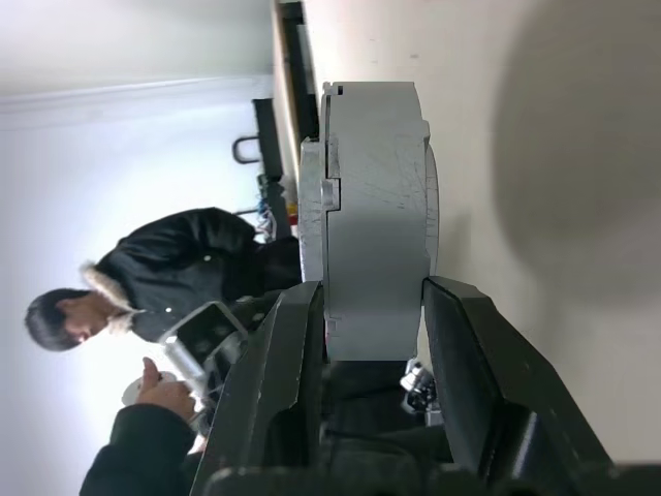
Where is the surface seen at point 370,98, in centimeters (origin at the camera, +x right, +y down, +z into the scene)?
(1.1, -4.0, 10.7)

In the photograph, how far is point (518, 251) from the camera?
175 mm

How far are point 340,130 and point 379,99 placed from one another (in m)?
0.01

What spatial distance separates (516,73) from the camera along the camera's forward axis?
0.16m

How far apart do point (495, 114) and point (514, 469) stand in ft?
0.50

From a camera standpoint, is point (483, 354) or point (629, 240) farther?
point (629, 240)

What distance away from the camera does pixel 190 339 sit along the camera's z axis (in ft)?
0.87

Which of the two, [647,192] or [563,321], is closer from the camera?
[647,192]

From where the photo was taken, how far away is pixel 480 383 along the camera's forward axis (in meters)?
0.07

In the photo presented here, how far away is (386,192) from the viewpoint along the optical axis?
9.7 centimetres

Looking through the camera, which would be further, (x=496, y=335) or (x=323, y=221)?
(x=323, y=221)

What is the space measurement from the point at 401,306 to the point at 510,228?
10.1cm

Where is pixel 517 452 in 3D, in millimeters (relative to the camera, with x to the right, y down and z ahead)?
(29, 31, 63)

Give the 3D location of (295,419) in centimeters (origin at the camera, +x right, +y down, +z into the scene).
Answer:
(-0.5, 2.5, 6.1)

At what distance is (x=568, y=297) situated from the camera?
148 mm

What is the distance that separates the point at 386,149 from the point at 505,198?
0.10 meters

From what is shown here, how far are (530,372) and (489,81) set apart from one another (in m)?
0.15

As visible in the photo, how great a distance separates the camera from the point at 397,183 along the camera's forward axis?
0.318ft

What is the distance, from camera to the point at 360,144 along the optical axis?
10.0cm

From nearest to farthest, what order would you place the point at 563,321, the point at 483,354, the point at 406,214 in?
1. the point at 483,354
2. the point at 406,214
3. the point at 563,321

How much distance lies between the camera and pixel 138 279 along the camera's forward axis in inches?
43.08

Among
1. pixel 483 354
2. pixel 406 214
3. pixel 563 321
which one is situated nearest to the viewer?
pixel 483 354

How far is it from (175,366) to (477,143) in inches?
8.98
